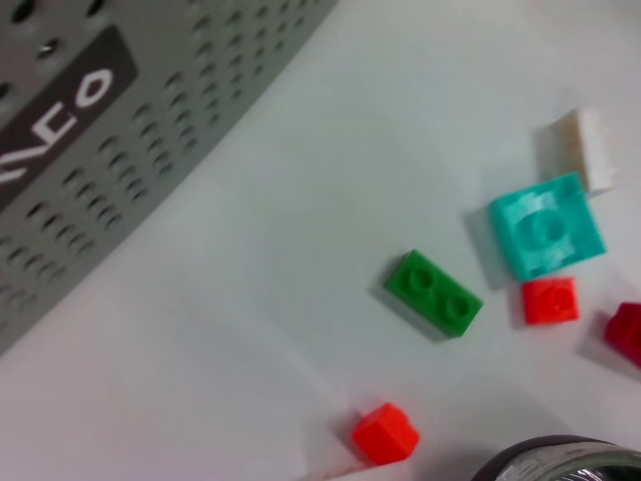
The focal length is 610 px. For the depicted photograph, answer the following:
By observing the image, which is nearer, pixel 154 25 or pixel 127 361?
pixel 154 25

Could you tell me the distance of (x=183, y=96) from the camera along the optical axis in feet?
0.501

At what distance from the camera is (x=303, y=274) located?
22.0cm

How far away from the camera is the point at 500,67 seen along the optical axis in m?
0.245

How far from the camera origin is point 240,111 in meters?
0.206

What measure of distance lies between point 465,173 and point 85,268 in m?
0.141

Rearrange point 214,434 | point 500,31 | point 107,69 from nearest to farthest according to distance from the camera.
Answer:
point 107,69, point 214,434, point 500,31

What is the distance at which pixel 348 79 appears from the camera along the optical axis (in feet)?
0.774

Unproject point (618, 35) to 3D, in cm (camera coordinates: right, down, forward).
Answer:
(12.6, -8.7, 25.5)

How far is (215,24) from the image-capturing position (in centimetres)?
13.9

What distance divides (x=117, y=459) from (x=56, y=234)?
0.293 ft

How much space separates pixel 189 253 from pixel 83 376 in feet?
0.176

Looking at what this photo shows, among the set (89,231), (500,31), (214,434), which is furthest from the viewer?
(500,31)

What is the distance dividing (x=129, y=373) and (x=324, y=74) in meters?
0.130

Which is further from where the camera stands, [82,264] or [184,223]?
[184,223]

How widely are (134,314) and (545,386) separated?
149 millimetres

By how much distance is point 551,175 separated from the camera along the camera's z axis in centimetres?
23.9

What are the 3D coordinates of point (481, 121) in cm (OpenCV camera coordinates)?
(6.5, -4.8, 24.0)

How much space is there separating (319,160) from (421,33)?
6.8 cm

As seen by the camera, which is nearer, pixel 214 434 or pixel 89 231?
pixel 89 231

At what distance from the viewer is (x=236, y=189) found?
223mm

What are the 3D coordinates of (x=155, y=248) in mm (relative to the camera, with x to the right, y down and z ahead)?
(-56, 1, 215)

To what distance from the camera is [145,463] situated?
202 mm
